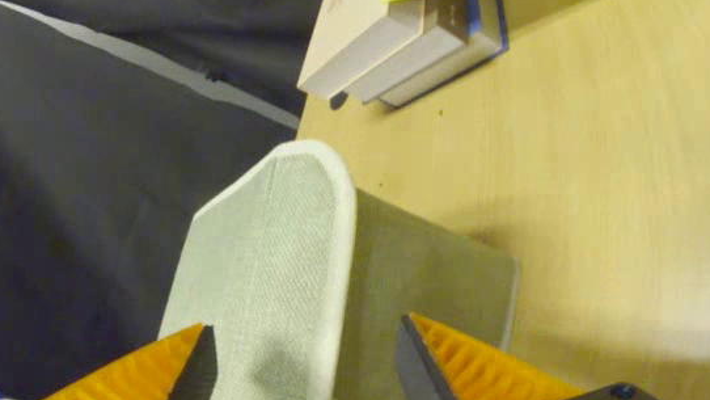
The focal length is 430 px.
Tell me: pixel (x=592, y=272) or pixel (x=381, y=148), which is nearer the camera?
Pixel (x=592, y=272).

From the camera's point of view, is pixel (x=404, y=185) more than 60 centimeters away? Write 1 for yes and 0 for no.
0

In this picture, how far from the camera is pixel (x=135, y=38) in cm?
Roughly 87.7 centimeters.

Checking: how far is the wooden table at (x=666, y=116) from my camera right now in cm?
Roughly 21.2 centimeters.

Taking depth into account, what's the distance between the wooden table at (x=666, y=116) and pixel (x=135, y=38) in cm?
Roughly 106.0 centimeters.

distance camera pixel (x=565, y=303)
Give it in cm.
Roughly 24.5 centimeters.

What's the distance to pixel (x=98, y=15) from the camera position in cm?
Roughly 78.7 centimeters.

